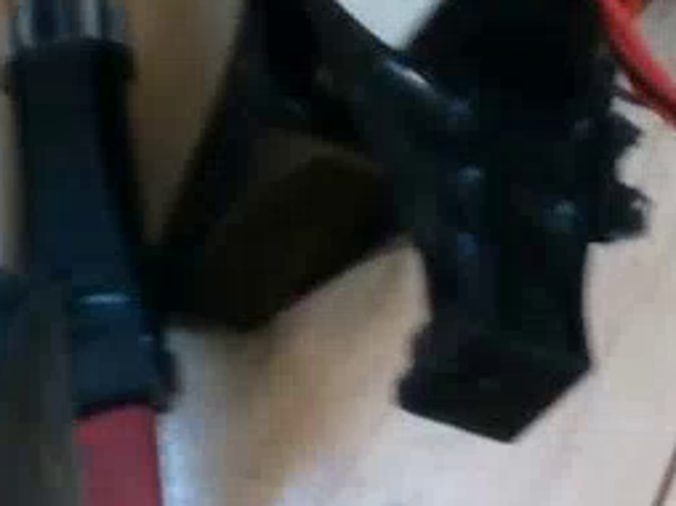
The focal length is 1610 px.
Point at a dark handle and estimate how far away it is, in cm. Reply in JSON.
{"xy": [83, 243], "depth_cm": 29.2}
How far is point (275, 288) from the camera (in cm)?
30.3
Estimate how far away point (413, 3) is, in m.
0.230
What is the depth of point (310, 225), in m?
0.281
